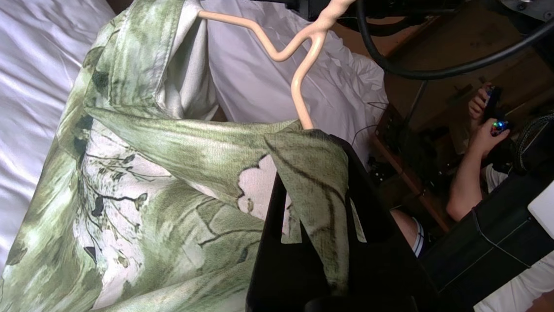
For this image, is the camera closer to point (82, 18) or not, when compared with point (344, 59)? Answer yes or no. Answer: yes
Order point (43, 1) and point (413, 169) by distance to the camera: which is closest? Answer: point (43, 1)
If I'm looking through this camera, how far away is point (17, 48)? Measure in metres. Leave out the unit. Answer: 0.500
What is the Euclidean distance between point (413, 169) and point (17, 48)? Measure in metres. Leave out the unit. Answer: 0.960
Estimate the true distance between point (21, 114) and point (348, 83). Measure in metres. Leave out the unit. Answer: 1.183
